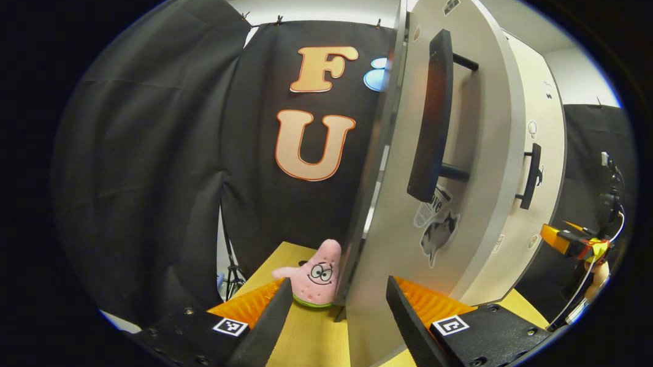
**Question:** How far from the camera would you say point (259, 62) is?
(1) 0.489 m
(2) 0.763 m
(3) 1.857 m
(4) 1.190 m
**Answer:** (2)

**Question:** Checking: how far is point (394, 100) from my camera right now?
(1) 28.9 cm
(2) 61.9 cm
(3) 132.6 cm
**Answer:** (1)

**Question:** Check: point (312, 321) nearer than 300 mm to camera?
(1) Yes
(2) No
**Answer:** (2)

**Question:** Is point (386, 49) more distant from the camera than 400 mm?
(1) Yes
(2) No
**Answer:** (1)

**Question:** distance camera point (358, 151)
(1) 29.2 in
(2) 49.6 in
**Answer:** (1)

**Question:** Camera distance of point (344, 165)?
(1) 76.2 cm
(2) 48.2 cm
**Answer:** (1)

